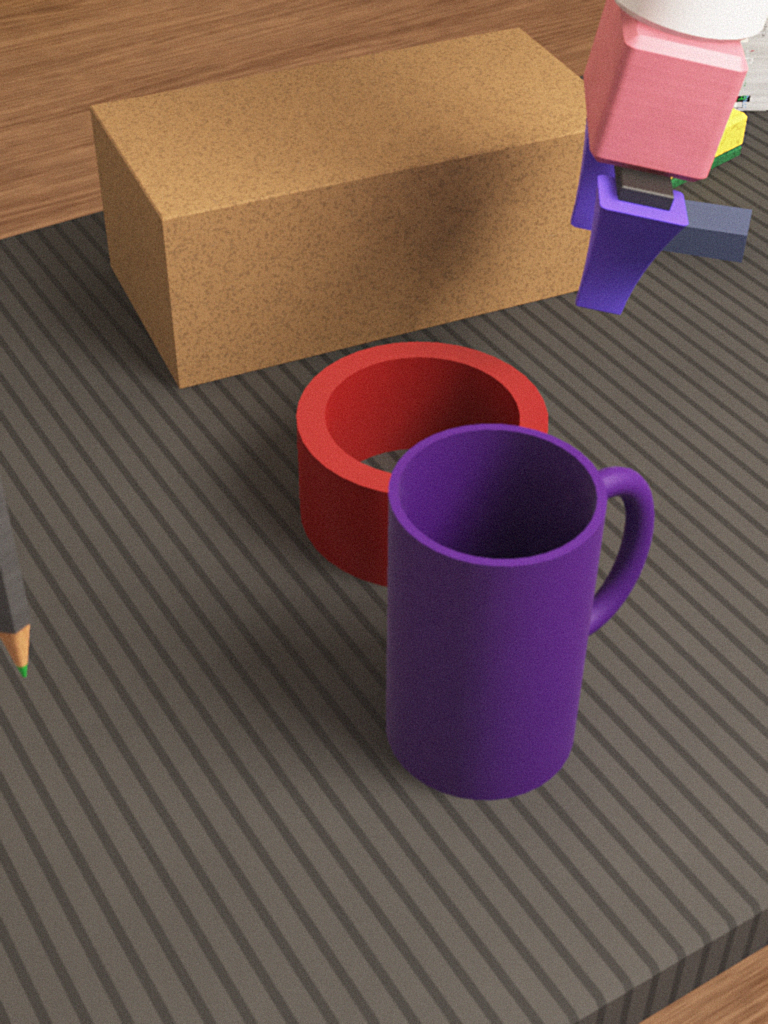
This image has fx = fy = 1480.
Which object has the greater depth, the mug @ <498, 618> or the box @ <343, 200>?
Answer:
The box is the farther one.
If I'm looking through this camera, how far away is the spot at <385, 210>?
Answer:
About 653 millimeters.
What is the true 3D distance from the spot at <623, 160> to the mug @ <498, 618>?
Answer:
Around 187 millimeters, point to point.
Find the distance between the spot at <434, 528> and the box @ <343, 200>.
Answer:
About 205 millimeters apart.
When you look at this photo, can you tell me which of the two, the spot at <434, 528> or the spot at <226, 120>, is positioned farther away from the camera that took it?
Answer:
The spot at <226, 120> is more distant.
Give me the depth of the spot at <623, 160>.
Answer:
528 millimeters, roughly.
